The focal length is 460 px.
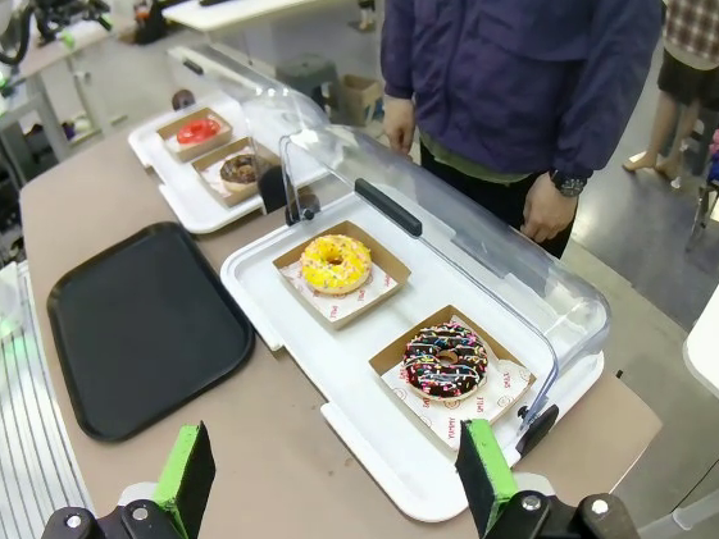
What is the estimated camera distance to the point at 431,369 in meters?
0.486

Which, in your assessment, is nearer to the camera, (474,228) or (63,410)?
(474,228)

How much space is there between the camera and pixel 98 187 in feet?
2.796

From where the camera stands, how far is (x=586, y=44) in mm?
558

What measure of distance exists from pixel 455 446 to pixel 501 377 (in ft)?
0.319

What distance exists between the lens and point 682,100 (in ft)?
5.548

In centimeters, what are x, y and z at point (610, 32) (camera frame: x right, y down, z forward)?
(33.9, -32.6, 50.9)

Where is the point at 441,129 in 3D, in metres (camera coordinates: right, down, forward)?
(0.147, -0.252, 0.803)

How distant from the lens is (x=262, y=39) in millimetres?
2929

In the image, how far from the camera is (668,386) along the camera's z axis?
4.222 feet

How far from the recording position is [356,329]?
568 mm

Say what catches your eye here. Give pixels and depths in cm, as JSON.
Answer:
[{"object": "black tray", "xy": [142, 325], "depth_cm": 59.9}]

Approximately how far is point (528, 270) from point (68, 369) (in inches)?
23.64

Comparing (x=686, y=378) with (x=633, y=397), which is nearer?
(x=633, y=397)

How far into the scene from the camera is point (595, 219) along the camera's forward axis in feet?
6.174

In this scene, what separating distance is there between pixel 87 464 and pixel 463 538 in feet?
1.434

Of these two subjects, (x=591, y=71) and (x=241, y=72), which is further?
(x=241, y=72)

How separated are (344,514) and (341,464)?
5.5cm
